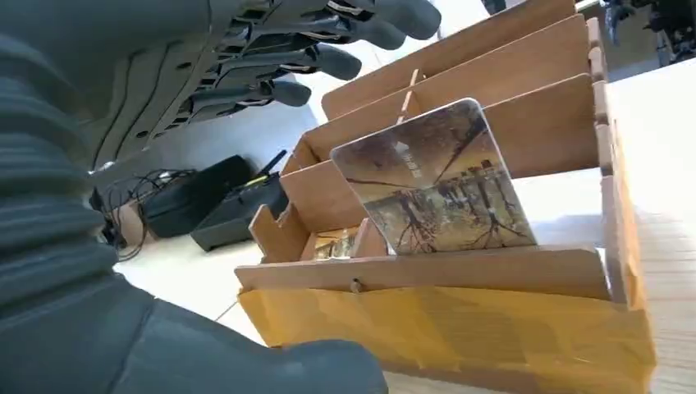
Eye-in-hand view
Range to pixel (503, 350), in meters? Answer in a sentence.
The z-distance from the camera to pixel (503, 350) is 0.132m.

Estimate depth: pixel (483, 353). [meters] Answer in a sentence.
The z-distance from the camera to pixel (483, 353) is 0.140m.

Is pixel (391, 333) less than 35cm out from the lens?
Yep

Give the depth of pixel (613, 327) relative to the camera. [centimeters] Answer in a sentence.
Pixel (613, 327) sits 10.4cm from the camera.

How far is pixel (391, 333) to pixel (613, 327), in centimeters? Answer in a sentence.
The segment joining pixel (391, 333) and pixel (613, 327) has a length of 8.7cm.

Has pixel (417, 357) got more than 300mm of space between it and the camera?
Nope

